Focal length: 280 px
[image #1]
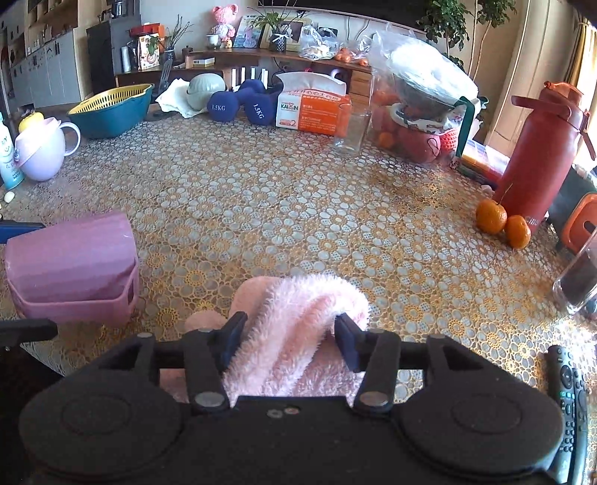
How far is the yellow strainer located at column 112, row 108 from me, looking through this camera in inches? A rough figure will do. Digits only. 14
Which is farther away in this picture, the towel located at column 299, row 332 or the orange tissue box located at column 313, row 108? orange tissue box
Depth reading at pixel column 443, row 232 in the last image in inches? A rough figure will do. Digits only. 12
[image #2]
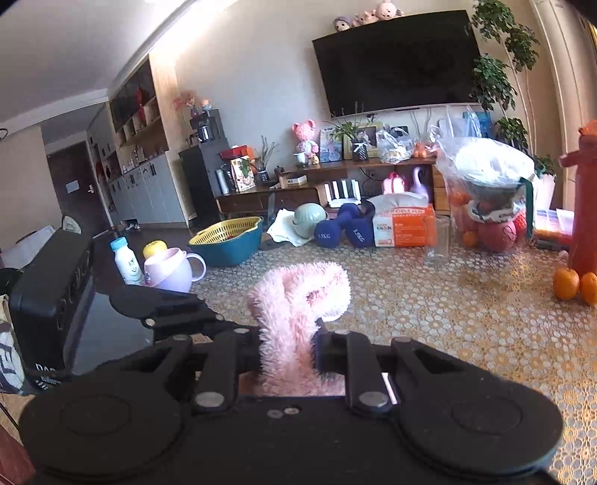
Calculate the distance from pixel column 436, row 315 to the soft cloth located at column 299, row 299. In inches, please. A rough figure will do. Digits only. 12
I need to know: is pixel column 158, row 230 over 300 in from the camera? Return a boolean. false
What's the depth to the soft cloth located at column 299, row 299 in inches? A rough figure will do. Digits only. 5
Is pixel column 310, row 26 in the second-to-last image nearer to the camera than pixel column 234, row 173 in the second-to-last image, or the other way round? pixel column 234, row 173 in the second-to-last image
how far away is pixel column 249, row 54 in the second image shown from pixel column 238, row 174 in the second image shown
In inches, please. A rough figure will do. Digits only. 47
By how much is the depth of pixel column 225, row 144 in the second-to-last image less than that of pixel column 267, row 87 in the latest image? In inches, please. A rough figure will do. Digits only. 68
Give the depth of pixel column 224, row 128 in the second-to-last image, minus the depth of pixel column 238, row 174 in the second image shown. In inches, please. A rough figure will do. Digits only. -79
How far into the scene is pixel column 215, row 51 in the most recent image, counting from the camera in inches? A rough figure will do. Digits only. 87
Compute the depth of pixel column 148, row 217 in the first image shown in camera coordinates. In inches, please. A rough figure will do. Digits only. 11
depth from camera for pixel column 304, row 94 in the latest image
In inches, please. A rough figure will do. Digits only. 79
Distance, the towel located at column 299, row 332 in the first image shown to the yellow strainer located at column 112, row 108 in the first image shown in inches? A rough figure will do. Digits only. 20
